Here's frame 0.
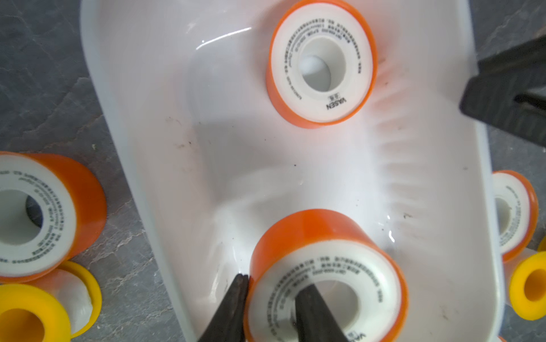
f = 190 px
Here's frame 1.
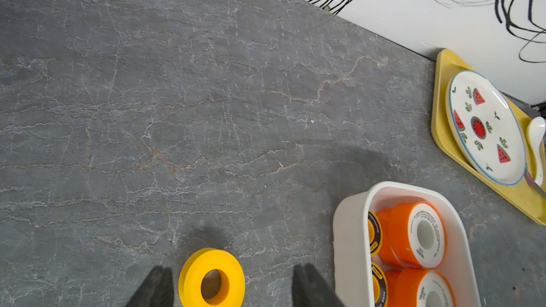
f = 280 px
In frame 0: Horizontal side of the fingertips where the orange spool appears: left
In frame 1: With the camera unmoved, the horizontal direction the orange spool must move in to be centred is left.
